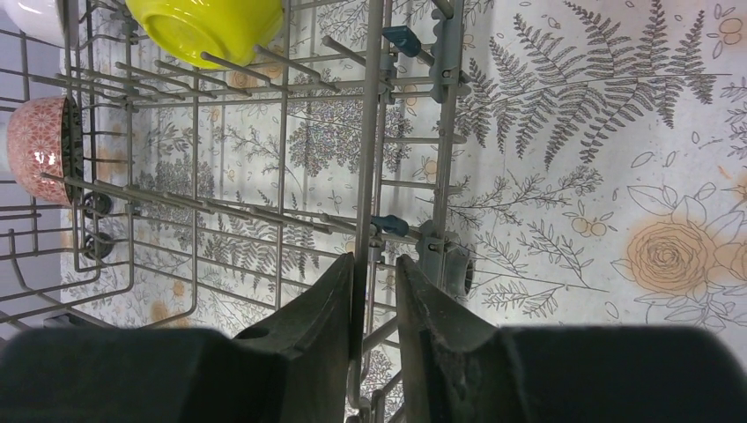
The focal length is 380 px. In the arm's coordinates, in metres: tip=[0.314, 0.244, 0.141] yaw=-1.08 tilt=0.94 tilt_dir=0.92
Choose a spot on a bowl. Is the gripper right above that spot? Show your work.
Bowl: pixel (218, 26)
Where the gripper would land: (427, 246)
Offset right in the picture ≈ -0.143 m
Offset up in the picture ≈ 0.139 m
Picture right, in the arm's axes = (cos(yaw), sin(yaw)) = (cos(-1.08), sin(-1.08)) = (0.471, -0.882)
Picture up, in the arm's axes = (-sin(yaw), cos(yaw)) = (0.882, 0.471)
Move = offset right × picture right + offset up × picture up = -0.143 × (0.471, -0.882) + 0.139 × (0.882, 0.471) = (0.055, 0.192) m
Target = tip + move = (0.314, 0.244) + (0.055, 0.192) = (0.369, 0.436) m
Length of the move = √(0.055² + 0.192²) = 0.200 m
Lined up (within 0.02 m)? 0.200 ≥ 0.02, so no
